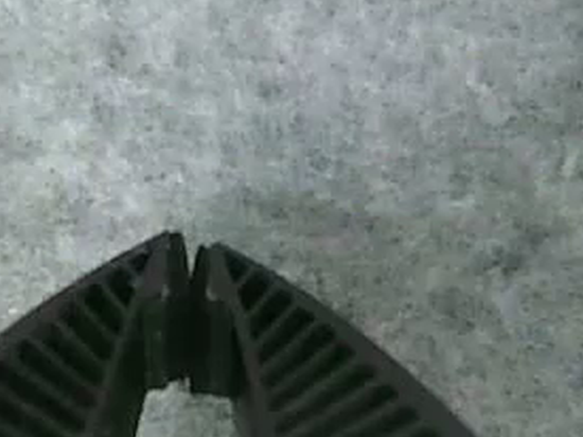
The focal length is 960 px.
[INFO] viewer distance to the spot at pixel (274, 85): 14 cm
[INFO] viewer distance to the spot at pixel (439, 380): 14 cm
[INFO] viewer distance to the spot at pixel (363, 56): 14 cm
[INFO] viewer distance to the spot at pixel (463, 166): 14 cm
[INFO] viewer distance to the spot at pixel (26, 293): 14 cm
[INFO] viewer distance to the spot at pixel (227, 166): 14 cm
